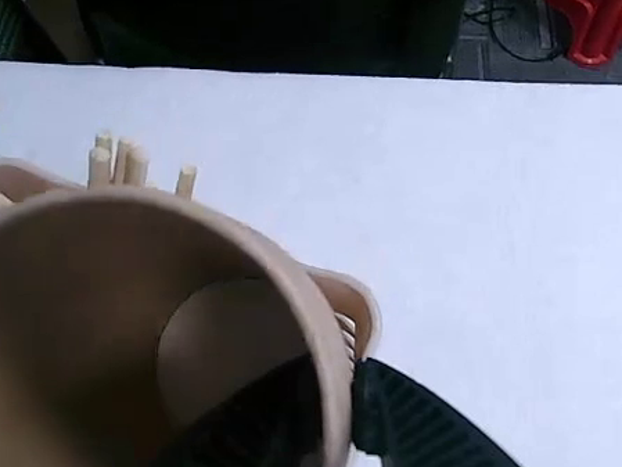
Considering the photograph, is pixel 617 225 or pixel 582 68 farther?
pixel 582 68

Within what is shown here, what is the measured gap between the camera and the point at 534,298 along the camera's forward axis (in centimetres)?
34.9

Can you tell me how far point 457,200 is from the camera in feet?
1.251

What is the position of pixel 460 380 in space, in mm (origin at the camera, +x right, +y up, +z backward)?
(81, -80, -331)

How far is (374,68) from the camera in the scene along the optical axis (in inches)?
33.46

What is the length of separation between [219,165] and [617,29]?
1240 mm

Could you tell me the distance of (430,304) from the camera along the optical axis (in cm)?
35.2

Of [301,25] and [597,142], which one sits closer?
[597,142]

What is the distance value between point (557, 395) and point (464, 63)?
3.969ft

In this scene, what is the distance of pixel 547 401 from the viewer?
0.321 metres

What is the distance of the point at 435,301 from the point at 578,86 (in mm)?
185

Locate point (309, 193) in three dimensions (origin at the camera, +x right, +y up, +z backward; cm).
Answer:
(-0.1, 2.5, -39.0)

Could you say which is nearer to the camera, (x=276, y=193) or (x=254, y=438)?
(x=254, y=438)

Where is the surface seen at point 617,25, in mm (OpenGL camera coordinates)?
(658, 448, -1320)

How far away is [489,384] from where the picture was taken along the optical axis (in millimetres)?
328

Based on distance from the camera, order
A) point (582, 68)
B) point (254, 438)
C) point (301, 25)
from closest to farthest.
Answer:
1. point (254, 438)
2. point (301, 25)
3. point (582, 68)

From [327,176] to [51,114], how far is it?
0.609ft

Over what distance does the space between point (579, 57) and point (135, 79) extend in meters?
1.209

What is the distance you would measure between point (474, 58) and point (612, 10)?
0.978ft

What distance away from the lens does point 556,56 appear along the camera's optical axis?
1.396 metres

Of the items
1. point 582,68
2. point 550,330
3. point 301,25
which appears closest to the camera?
point 550,330

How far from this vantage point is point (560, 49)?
1.403 m

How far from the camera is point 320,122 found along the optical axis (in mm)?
412
